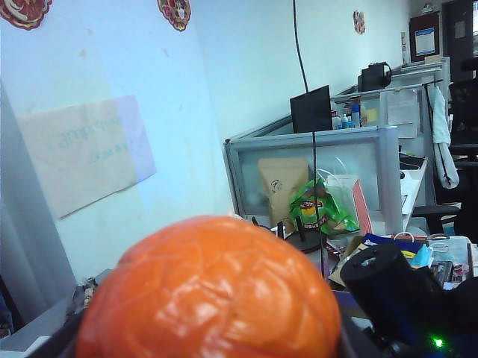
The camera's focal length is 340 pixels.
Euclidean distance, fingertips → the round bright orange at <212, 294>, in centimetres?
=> 2.3 cm.
